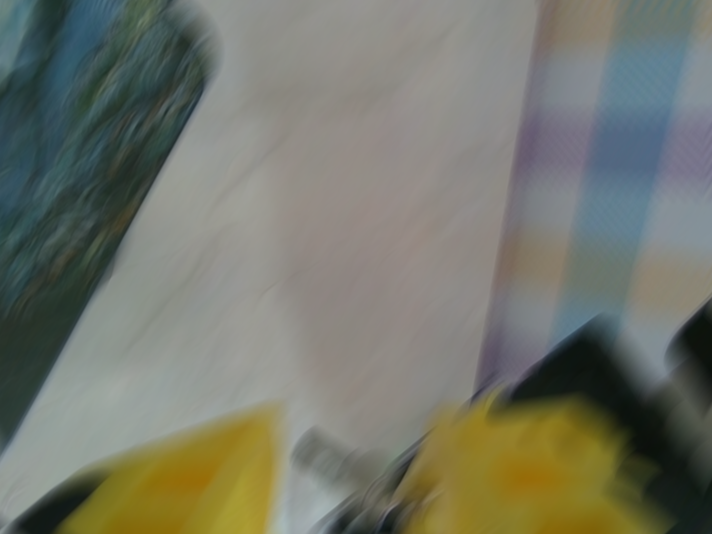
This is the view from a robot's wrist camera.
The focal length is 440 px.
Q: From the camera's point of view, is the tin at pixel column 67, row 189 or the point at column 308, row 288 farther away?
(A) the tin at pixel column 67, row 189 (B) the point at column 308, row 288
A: (B)
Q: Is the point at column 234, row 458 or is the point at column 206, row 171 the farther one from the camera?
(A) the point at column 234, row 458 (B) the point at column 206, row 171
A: (B)
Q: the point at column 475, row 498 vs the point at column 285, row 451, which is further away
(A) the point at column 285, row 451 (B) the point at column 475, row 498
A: (A)
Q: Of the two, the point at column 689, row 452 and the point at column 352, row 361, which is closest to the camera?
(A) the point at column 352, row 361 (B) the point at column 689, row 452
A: (B)
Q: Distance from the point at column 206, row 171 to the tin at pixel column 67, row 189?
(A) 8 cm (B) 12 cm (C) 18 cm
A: (B)
